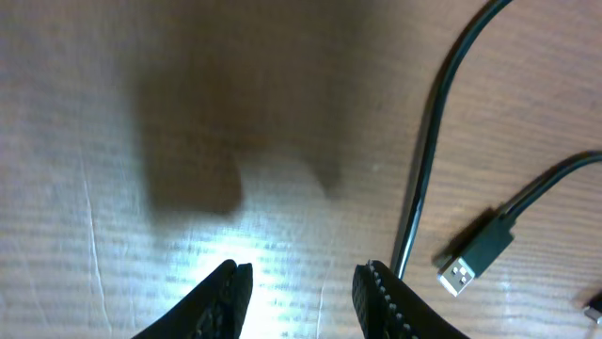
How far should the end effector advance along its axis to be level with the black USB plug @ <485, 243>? 4.1 cm
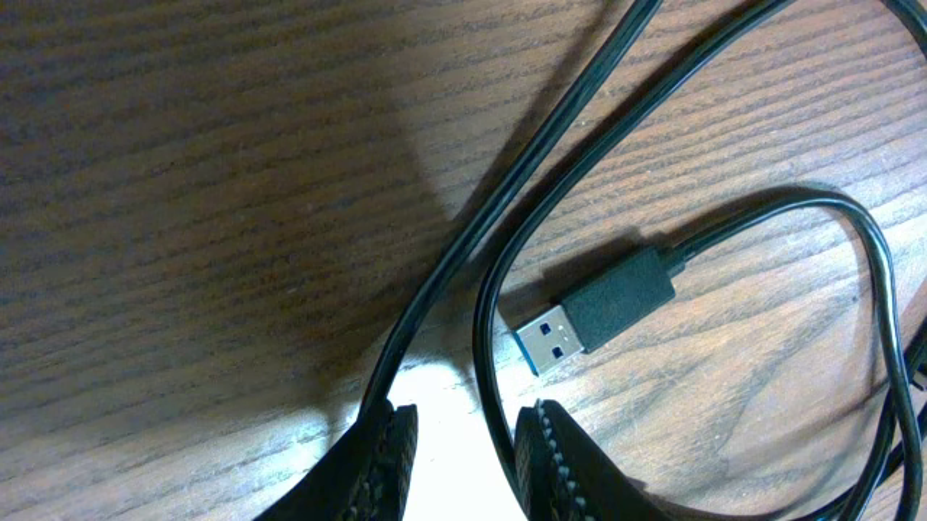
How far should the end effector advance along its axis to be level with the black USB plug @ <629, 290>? 2.6 cm
